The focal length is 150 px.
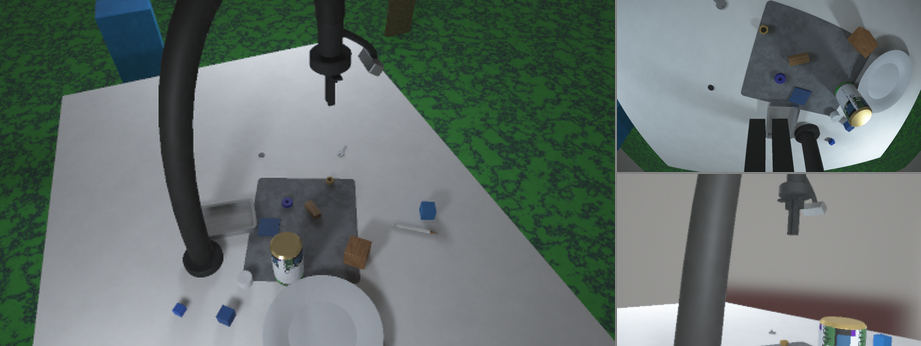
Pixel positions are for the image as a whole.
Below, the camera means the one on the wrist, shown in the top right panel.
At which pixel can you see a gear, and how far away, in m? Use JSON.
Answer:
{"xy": [779, 76], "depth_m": 0.388}

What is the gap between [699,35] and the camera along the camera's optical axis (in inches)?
13.21

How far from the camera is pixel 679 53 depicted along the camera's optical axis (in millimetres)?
359

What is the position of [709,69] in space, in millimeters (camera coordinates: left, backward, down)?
(158, -387, -43)

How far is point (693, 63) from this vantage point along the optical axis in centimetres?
37.6

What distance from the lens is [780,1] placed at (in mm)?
297

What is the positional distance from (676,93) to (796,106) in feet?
1.246

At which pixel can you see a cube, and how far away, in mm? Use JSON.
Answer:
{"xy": [862, 41], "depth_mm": 292}

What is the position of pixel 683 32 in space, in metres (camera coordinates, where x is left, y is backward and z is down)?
(0.215, -0.329, -0.134)

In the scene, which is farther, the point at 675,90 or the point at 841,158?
the point at 841,158

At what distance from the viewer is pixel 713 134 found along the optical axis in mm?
531

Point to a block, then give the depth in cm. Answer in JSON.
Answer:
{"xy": [799, 59], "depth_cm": 35.5}

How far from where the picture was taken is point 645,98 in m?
0.445

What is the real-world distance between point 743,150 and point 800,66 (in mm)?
414

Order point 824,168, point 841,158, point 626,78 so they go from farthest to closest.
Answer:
point 824,168 → point 841,158 → point 626,78

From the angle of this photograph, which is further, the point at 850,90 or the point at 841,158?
the point at 841,158

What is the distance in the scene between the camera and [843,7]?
297 millimetres

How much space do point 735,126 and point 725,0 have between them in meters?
0.392

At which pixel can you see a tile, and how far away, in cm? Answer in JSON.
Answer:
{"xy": [799, 96], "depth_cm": 42.7}

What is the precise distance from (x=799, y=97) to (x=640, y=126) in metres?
0.734

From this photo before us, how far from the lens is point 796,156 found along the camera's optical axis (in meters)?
0.613

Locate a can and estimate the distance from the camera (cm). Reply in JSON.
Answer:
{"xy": [853, 104], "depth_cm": 32.9}

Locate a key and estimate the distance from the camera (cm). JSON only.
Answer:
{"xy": [720, 4], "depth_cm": 29.5}
